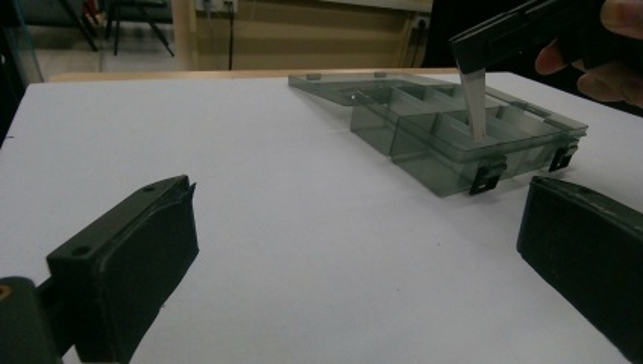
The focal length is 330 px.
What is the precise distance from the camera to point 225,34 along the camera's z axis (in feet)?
4.74

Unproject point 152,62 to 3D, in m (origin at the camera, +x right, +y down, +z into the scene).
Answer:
(-1.180, -0.832, 2.279)

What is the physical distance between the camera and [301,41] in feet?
5.62

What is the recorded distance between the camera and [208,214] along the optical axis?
0.20 meters

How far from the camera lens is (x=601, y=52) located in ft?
0.65

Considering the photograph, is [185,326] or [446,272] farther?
[446,272]

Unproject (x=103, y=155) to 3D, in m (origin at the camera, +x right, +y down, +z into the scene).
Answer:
(-0.159, -0.020, 0.239)

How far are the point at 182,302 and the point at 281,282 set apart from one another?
46 mm

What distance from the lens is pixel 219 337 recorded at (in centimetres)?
13.7

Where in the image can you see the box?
(455, 143)

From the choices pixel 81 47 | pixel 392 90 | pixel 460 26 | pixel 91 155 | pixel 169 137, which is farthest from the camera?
pixel 81 47

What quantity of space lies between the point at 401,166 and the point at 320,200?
9.2 centimetres

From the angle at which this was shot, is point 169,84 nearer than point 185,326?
No

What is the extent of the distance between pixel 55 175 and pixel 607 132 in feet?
2.02

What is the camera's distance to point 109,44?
8.238 feet

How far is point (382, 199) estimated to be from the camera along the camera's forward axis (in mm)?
241

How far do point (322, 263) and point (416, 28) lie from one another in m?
2.14

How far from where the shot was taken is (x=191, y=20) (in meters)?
1.40
